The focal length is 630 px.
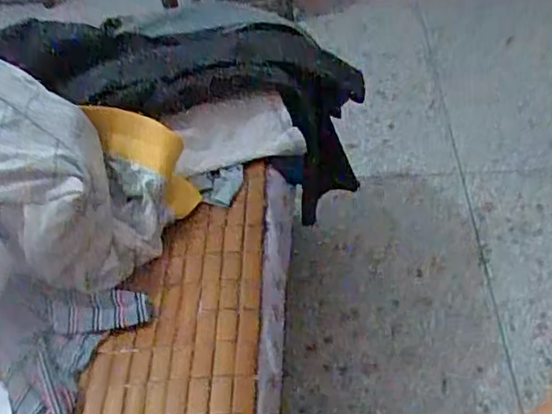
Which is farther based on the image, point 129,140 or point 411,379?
point 411,379

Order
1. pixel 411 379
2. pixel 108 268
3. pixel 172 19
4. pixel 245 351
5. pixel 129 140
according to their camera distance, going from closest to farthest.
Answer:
1. pixel 245 351
2. pixel 108 268
3. pixel 129 140
4. pixel 172 19
5. pixel 411 379

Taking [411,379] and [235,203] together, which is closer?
[235,203]

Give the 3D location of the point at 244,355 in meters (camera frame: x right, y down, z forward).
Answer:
(-0.032, 0.149, 0.623)

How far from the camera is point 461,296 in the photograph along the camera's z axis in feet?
3.790

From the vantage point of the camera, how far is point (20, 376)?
0.621m

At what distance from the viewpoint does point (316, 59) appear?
41.00 inches

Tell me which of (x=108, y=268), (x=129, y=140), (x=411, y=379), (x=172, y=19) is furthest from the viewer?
(x=411, y=379)

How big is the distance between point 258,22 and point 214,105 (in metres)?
0.152

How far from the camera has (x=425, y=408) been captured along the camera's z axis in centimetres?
98.2

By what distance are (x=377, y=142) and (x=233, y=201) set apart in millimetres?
724

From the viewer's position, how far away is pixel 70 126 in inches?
28.08

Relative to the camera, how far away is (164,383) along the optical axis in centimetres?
60.5

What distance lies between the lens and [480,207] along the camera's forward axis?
4.350ft

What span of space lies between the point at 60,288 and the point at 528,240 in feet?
2.826

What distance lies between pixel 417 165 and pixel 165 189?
0.809 meters

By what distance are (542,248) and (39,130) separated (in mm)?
897

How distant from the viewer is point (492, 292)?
3.765 feet

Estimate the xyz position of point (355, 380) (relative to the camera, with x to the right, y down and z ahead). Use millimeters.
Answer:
(140, 304, 1081)

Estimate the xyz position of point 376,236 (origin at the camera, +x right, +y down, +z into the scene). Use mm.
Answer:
(209, 63, 1315)

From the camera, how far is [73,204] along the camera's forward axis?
647mm

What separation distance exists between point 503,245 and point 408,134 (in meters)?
0.351

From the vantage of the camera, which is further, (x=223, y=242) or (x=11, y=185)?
(x=223, y=242)
